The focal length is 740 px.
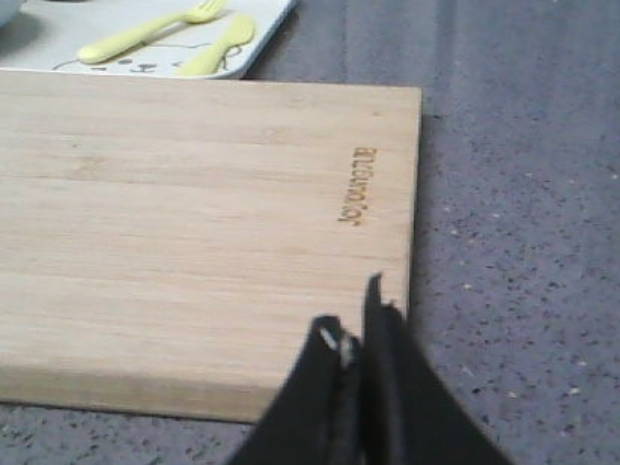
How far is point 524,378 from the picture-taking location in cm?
23.4

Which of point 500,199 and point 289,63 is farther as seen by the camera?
point 289,63

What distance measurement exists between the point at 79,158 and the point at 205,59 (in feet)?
0.56

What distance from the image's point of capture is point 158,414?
0.22m

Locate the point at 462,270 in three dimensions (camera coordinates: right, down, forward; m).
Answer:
(0.059, 0.014, 0.284)

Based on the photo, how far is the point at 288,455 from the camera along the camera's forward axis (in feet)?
0.25

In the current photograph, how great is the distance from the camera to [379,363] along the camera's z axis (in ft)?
0.32

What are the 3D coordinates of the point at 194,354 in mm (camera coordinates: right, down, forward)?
(-33, 35, 222)

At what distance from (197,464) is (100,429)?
32mm

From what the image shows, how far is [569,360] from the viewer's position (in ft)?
0.79

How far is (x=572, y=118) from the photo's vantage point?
16.20 inches

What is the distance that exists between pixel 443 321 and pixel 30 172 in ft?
0.62

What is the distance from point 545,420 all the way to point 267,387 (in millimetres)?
81

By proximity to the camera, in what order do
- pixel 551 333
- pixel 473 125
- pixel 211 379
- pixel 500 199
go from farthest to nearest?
pixel 473 125 → pixel 500 199 → pixel 551 333 → pixel 211 379

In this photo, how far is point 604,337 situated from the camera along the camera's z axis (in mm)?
249

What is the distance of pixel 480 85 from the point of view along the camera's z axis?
462 mm

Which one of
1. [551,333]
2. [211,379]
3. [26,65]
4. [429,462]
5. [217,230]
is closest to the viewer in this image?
[429,462]

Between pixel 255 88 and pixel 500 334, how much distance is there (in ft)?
0.71

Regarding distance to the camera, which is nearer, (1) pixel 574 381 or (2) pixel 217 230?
(1) pixel 574 381

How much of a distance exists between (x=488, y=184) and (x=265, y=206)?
114mm

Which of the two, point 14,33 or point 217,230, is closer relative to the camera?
point 217,230

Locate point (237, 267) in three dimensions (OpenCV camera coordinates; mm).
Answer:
(-25, 12, 259)

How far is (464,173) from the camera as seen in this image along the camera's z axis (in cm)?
35.4
